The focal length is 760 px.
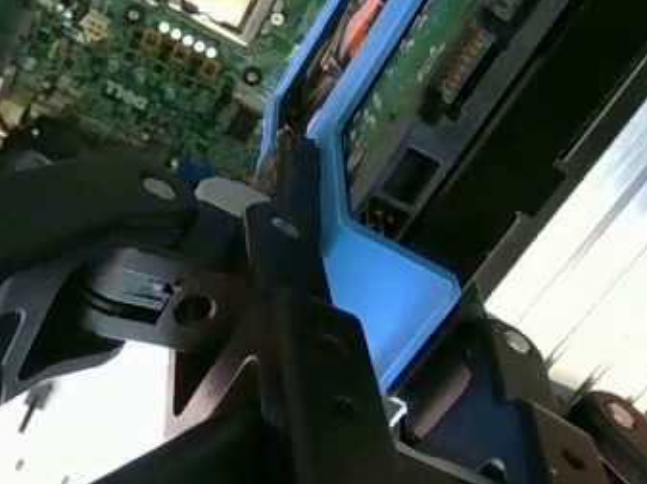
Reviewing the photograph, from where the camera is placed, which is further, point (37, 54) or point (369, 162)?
point (37, 54)

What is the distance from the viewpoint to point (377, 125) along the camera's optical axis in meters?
0.143

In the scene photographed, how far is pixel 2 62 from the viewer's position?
1.447ft

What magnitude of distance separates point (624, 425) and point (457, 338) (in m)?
0.029

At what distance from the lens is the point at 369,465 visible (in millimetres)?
75

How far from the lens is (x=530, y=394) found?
112mm

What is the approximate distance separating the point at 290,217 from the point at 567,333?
1.583ft

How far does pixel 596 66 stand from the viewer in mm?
122

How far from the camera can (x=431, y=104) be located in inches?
5.02

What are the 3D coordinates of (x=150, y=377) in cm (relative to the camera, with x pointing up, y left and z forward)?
(-10.4, 13.3, 57.7)

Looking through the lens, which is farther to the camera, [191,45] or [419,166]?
[191,45]

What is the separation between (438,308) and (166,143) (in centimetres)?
36.3

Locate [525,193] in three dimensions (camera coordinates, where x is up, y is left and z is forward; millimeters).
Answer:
(8, -34, 131)

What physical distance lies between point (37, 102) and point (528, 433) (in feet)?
1.377

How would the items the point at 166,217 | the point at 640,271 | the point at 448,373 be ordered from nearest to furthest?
1. the point at 166,217
2. the point at 448,373
3. the point at 640,271

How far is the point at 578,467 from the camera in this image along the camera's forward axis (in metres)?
0.094

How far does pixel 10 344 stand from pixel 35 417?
1.710 feet

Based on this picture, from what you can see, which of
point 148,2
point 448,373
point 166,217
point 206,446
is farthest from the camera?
point 148,2

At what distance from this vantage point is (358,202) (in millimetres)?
136

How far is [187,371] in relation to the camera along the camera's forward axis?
0.351 feet

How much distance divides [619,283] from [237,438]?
0.509 meters

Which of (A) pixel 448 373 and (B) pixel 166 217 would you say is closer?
(B) pixel 166 217

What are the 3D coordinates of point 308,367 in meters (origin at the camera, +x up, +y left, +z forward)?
(-0.014, 0.002, 0.084)
